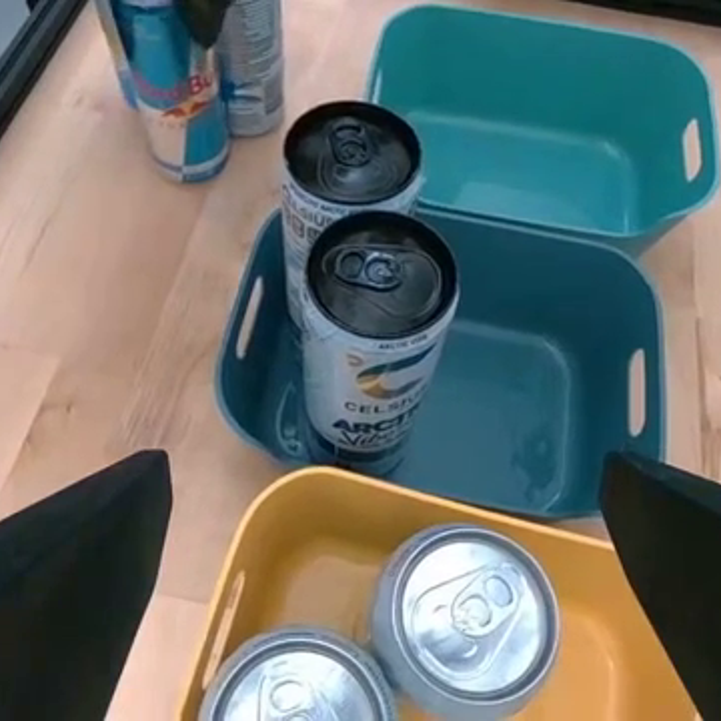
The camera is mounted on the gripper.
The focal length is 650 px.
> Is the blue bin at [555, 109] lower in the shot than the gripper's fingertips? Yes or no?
no
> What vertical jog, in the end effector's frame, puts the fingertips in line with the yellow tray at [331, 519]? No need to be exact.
12 cm down
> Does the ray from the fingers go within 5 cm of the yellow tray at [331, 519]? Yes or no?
no
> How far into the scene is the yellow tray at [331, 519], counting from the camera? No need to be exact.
31 cm
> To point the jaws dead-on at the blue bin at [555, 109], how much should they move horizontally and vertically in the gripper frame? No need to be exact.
14 cm right and 7 cm up
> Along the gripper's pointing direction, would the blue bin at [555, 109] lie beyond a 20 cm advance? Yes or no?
yes
